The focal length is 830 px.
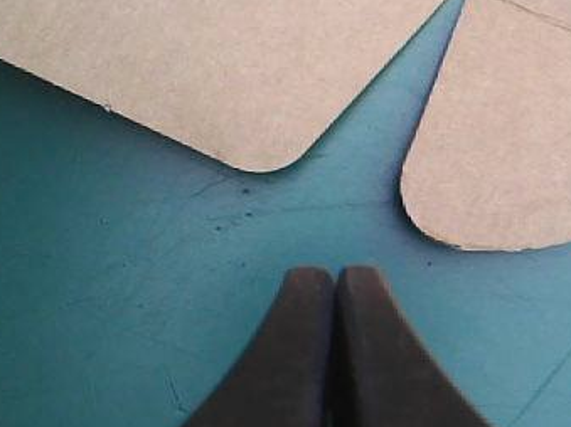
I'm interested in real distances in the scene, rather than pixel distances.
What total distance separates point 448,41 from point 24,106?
14.5 cm

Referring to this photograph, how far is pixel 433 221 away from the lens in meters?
0.275

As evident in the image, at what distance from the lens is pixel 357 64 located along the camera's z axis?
0.273m

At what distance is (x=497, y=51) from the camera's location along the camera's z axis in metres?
0.274

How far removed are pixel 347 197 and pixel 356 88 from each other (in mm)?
37

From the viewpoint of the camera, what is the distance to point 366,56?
0.273 metres

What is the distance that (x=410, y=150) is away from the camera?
276 millimetres

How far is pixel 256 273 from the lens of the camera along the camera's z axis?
28.1cm

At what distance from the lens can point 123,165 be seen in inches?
11.10

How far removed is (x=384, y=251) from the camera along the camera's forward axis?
0.921ft

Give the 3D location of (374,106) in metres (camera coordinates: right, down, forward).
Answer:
(0.030, -0.036, 0.280)

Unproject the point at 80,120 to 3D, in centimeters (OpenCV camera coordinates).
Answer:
(-6.9, -3.2, 28.2)

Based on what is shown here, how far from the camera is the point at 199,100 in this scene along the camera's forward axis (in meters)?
0.272

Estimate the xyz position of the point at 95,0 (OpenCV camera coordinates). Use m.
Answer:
(-0.063, -0.070, 0.272)

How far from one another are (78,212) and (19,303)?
0.034 metres

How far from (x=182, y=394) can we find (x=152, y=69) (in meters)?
0.106

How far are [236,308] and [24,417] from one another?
0.074 metres

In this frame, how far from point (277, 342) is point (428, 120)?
0.190 meters
